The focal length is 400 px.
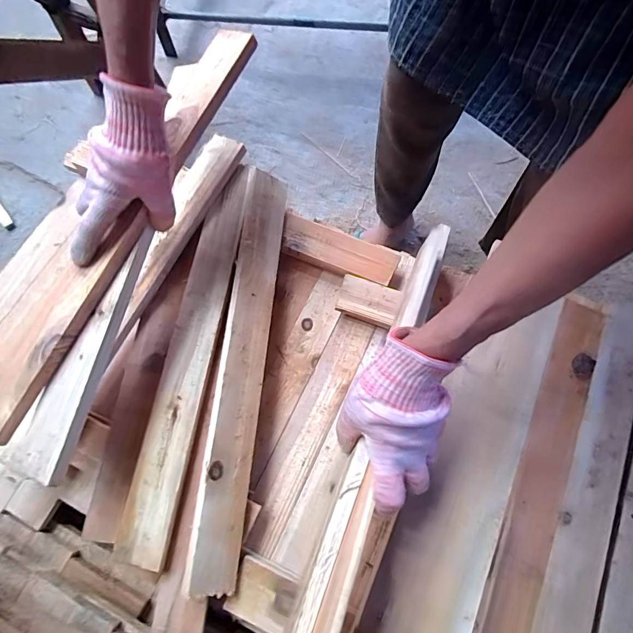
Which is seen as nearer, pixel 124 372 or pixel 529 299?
pixel 529 299

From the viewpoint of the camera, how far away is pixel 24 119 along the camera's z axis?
1089 millimetres

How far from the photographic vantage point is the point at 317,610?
0.318 meters

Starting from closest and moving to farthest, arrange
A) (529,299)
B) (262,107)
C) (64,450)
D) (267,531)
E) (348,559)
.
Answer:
1. (529,299)
2. (348,559)
3. (64,450)
4. (267,531)
5. (262,107)

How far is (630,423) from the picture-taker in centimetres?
44.6

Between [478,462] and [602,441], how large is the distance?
142 millimetres

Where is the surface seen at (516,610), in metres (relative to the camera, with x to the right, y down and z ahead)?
(0.196, 0.288, 0.389)

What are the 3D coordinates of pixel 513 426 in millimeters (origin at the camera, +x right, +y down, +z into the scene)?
(223, 124, 448)

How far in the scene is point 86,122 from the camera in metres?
1.110

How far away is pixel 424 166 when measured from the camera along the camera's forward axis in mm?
713

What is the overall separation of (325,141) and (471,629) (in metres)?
1.046

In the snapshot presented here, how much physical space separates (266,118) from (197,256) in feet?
2.490

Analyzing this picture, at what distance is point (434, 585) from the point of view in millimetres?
399

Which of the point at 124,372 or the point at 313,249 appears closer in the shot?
the point at 124,372

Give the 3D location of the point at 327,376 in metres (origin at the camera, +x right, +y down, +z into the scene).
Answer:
(0.015, 0.080, 0.529)

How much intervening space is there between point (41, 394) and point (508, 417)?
1.630 ft

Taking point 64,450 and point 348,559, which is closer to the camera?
point 348,559

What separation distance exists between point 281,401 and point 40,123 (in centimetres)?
111.8

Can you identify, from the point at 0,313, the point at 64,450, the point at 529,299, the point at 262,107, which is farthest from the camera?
the point at 262,107

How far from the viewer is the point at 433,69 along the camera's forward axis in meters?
0.496

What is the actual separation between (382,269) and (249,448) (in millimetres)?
290

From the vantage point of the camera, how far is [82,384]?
37.9 centimetres

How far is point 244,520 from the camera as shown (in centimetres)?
43.7
